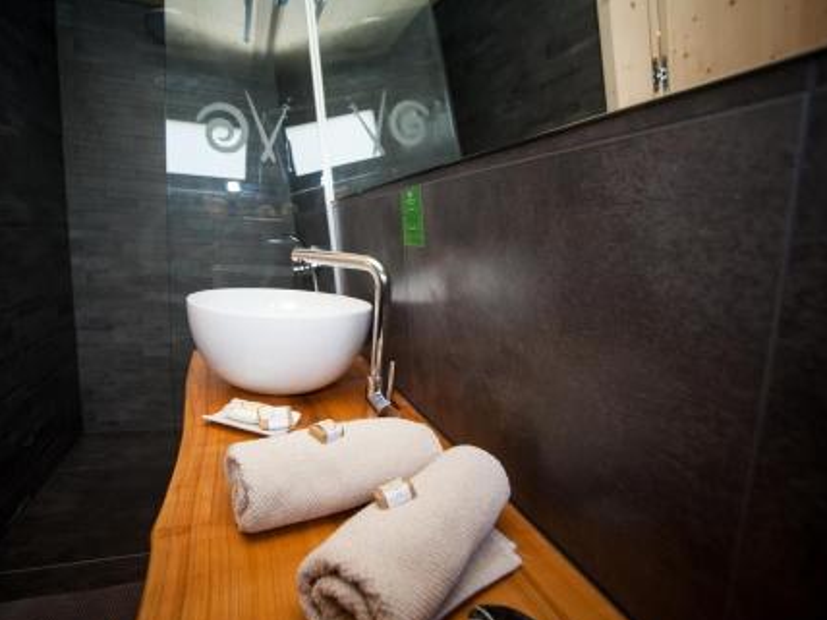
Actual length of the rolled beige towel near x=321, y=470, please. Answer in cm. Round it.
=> Somewhere around 31 centimetres.
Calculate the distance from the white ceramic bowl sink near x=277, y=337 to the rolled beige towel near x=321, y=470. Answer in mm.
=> Just about 346 millimetres.
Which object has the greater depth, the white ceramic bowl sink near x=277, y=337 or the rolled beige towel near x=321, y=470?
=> It's the white ceramic bowl sink.
